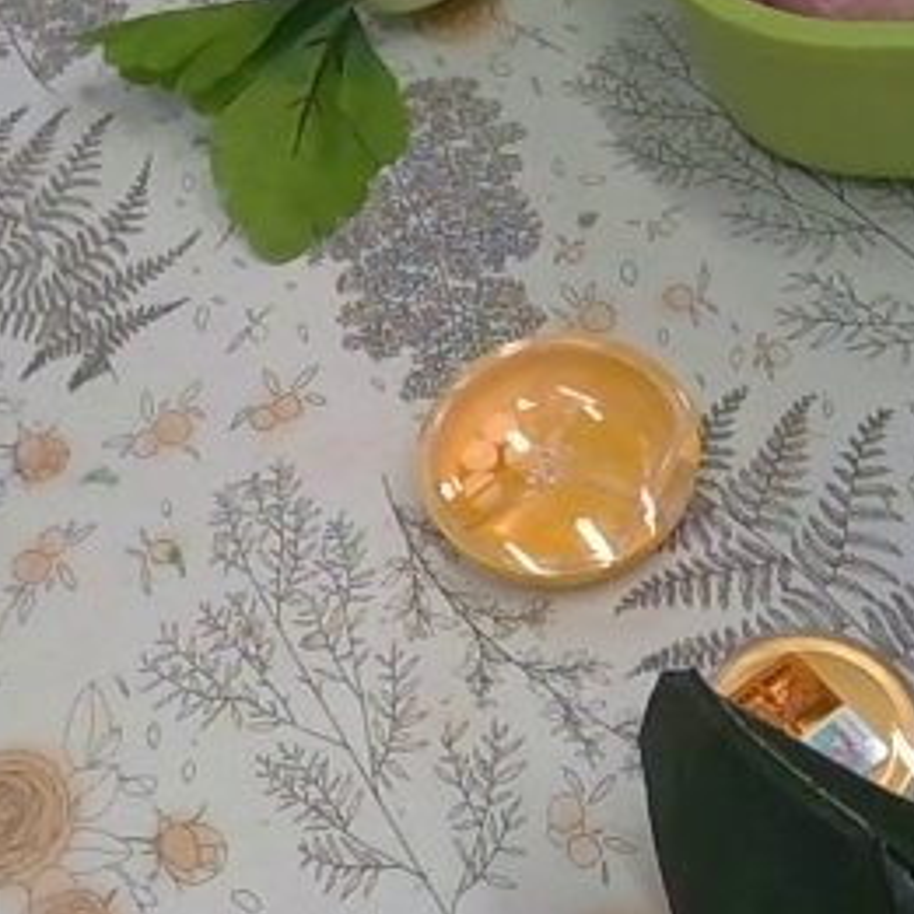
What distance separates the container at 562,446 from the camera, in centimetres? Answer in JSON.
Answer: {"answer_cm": 37.6}
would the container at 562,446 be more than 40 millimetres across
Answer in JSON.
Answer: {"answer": true}
